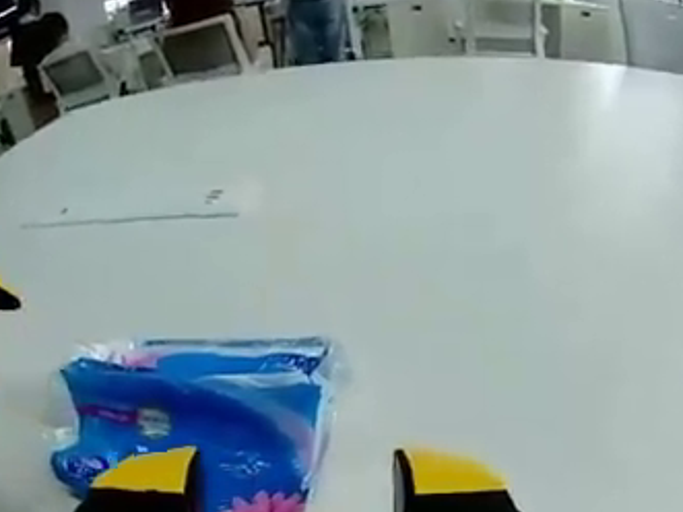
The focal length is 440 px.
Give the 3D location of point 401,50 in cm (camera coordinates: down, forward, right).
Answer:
(-139.3, 272.6, 43.9)

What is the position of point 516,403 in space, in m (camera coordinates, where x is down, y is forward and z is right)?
(0.069, 0.188, 0.085)

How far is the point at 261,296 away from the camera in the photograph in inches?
10.74

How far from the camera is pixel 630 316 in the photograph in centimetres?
21.9

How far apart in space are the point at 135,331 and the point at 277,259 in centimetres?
11.0

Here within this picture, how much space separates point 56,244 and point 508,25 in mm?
2726

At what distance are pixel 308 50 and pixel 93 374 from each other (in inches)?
106.18

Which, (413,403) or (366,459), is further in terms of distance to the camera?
(413,403)

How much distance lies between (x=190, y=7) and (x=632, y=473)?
2203 millimetres

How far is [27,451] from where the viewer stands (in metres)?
0.178

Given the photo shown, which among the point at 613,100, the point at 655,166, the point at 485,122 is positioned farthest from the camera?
the point at 613,100

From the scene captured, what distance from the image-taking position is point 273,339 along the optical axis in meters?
0.240

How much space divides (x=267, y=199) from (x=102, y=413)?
24.0 cm

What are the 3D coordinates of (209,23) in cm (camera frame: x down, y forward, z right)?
(-107.9, 173.9, -58.0)

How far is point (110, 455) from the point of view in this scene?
0.555ft

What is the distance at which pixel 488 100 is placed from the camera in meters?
0.548

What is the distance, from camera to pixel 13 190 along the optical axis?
1.746 feet

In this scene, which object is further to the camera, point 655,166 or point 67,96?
point 67,96

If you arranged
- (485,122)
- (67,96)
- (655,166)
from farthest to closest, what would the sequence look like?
(67,96)
(485,122)
(655,166)

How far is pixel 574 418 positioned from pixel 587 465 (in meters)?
0.026

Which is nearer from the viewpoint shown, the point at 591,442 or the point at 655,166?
the point at 591,442

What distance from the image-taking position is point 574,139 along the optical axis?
426 mm

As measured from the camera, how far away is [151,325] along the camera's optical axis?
25.8cm
